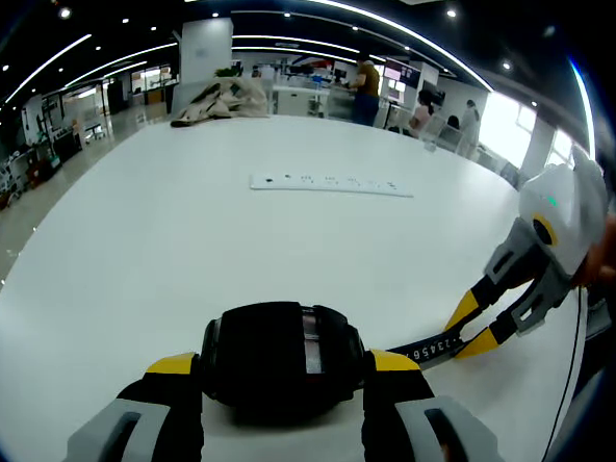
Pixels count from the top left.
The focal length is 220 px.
Q: Find the distance between pixel (452, 144) and the camera.
Options: 2.75 m | 5.74 m
A: 2.75 m
Q: Find the distance between pixel (446, 107) and the camera.
Options: 4.73 m | 3.36 m
A: 3.36 m
Q: Find the distance between pixel (355, 96) and the camera.
Options: 3.43 m | 1.73 m | 2.44 m | 1.23 m
A: 2.44 m
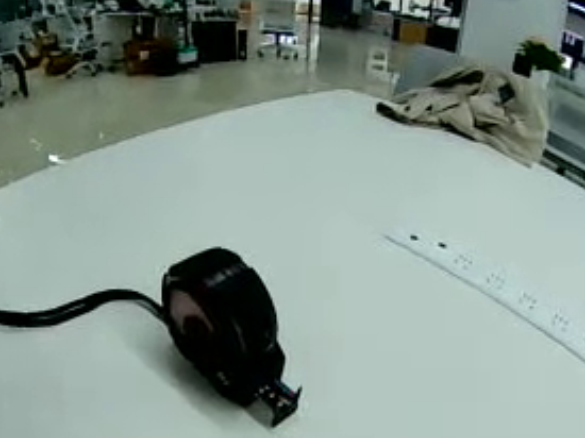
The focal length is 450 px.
Q: Find the distance between pixel (471, 392) and the camera.
Options: 0.32 m | 0.19 m
A: 0.32 m
Q: Find the distance between pixel (362, 162) and the camera.
Options: 1.35 m | 0.69 m
A: 0.69 m
Q: Find the distance between pixel (252, 79) and the camera.
Options: 8.95 m | 4.42 m | 12.73 m | 6.29 m
A: 4.42 m
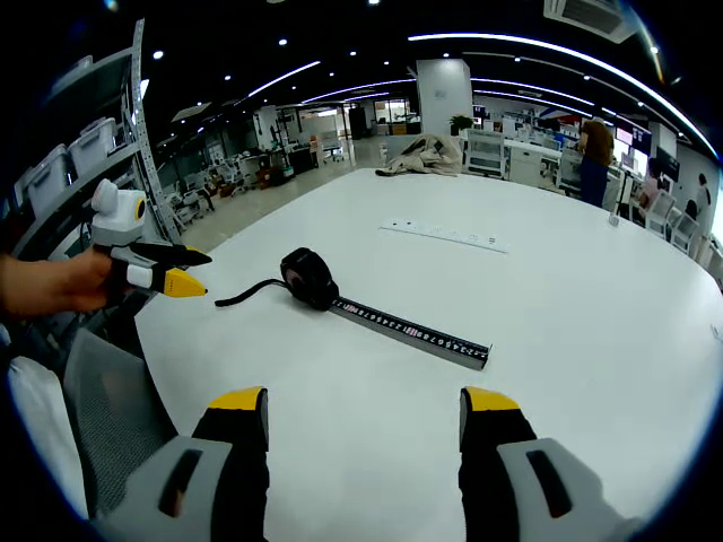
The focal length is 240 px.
Q: Find the distance between pixel (377, 451) and the camera.
Options: 0.19 m | 0.11 m
A: 0.19 m
Q: Find the distance between pixel (564, 244) and the camera.
Options: 0.15 m | 0.25 m | 0.43 m
A: 0.43 m
Q: Find the distance between pixel (425, 426) and the camera.
Options: 0.06 m | 0.21 m | 0.11 m | 0.39 m
A: 0.21 m
